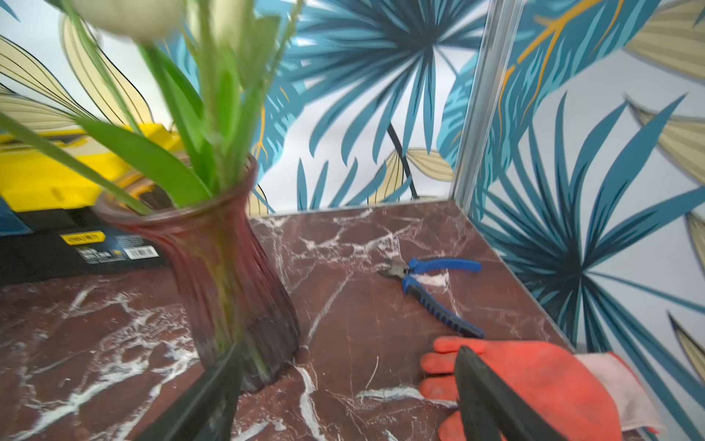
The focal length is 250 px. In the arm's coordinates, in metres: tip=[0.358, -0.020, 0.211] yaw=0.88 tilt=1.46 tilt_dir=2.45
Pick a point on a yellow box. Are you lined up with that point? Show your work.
Yellow box: at (57, 186)
Where the gripper would land, going straight down: below the image
Error right in the image ~ -0.356 m
Error up in the image ~ 0.218 m
Image right, in the arm's axes = (cos(yaw), sin(yaw)) = (cos(0.88), sin(0.88)) = (0.637, 0.771)
Image up, in the arm's axes = (-sin(yaw), cos(yaw)) = (-0.771, 0.637)
Move = error right * image right + error up * image up = -0.356 * (0.637, 0.771) + 0.218 * (-0.771, 0.637) = (-0.395, -0.136) m
Target = tip + move = (0.358, -0.020) + (-0.395, -0.136) = (-0.037, -0.156) m
Distance to move = sqrt((-0.395)**2 + (-0.136)**2) = 0.418 m
Lined up (within 0.02 m)? 0.418 >= 0.02, so no
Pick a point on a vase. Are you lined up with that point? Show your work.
Vase: at (233, 294)
Where the gripper would land, going straight down: below the image
Error right in the image ~ -0.094 m
Error up in the image ~ 0.083 m
Image right, in the arm's axes = (cos(yaw), sin(yaw)) = (cos(0.88), sin(0.88)) = (0.637, 0.771)
Image up, in the arm's axes = (-sin(yaw), cos(yaw)) = (-0.771, 0.637)
Move = error right * image right + error up * image up = -0.094 * (0.637, 0.771) + 0.083 * (-0.771, 0.637) = (-0.124, -0.020) m
Target = tip + move = (0.358, -0.020) + (-0.124, -0.020) = (0.234, -0.040) m
Distance to move = sqrt((-0.124)**2 + (-0.020)**2) = 0.126 m
Lined up (within 0.02 m)? 0.126 >= 0.02, so no
